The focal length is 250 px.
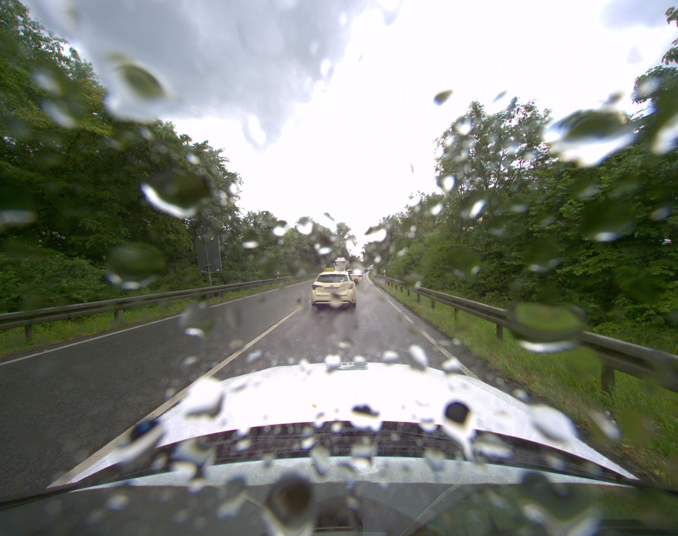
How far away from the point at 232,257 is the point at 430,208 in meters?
17.3

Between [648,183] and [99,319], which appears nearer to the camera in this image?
[648,183]

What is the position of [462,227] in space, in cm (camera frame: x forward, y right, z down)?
(1620, 758, -249)

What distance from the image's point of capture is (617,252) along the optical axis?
19.6 ft

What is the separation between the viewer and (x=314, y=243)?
55463mm

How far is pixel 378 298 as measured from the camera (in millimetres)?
12797

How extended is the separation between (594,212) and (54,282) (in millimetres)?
16484

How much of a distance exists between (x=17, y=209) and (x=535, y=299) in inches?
805

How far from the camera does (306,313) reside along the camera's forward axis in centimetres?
867

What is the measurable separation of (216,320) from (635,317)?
33.8 feet

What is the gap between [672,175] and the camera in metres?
4.96

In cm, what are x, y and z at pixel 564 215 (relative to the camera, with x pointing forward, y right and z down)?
(664, 578, -131)

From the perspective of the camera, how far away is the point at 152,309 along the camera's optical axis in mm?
9938

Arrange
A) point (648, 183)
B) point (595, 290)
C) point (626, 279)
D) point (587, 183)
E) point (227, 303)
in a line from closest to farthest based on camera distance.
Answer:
point (648, 183)
point (626, 279)
point (595, 290)
point (587, 183)
point (227, 303)

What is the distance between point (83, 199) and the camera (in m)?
11.7

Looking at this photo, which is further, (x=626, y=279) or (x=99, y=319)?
(x=99, y=319)

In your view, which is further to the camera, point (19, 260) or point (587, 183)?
point (19, 260)

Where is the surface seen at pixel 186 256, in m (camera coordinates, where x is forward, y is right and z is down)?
(16.21, -10.07, -0.65)

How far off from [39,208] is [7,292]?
23.8ft

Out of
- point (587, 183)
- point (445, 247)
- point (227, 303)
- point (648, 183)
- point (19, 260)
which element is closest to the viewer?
point (648, 183)

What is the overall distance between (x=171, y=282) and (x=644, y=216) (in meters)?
17.6

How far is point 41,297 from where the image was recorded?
7.47m

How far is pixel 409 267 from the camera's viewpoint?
2487 cm
